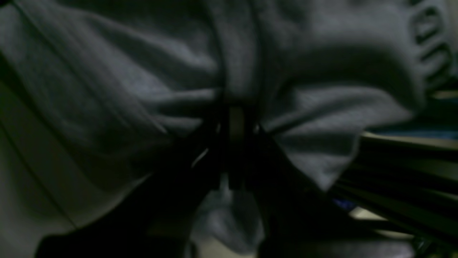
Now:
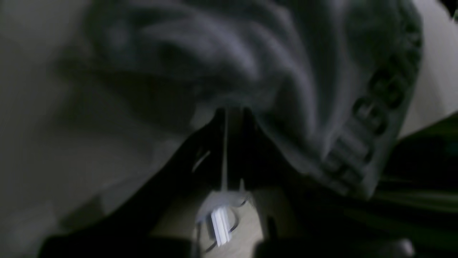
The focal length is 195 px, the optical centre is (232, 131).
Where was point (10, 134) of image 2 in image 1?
out of view
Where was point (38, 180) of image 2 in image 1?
out of view
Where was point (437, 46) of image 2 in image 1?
out of view
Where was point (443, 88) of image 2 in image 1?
out of view
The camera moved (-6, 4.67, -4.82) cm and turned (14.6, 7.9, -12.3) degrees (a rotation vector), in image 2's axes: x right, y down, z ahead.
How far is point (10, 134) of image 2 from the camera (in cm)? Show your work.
Same point in image 1: out of view, so can't triangulate
Depth by eye ≈ 10.2 cm
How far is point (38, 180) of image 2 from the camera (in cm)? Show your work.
Same point in image 1: out of view, so can't triangulate
Depth by eye ≈ 10.6 cm
